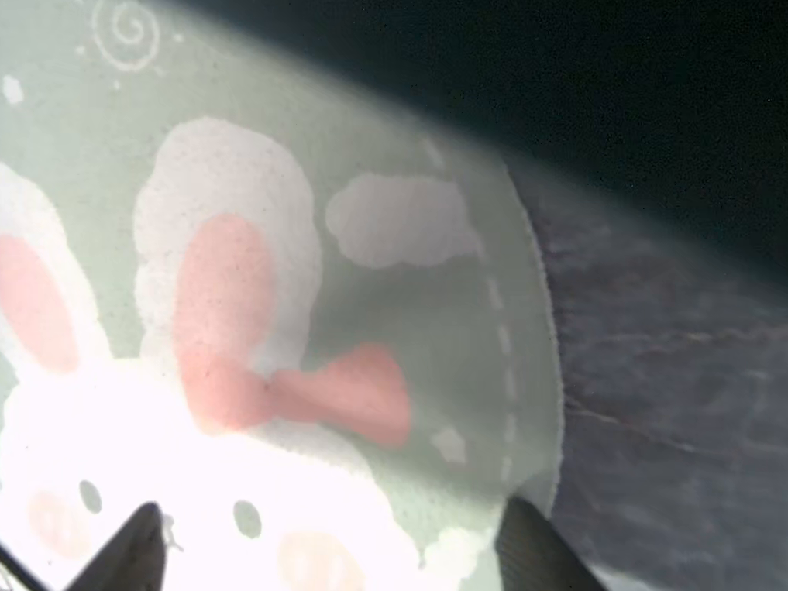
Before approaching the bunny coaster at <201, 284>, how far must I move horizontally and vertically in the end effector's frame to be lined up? The gripper should go 1.0 inches left and 1.4 inches up.
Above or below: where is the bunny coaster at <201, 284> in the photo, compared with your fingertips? The bunny coaster at <201, 284> appears above the fingertips in the photo.
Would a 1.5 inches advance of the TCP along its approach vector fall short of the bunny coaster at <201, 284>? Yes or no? No.
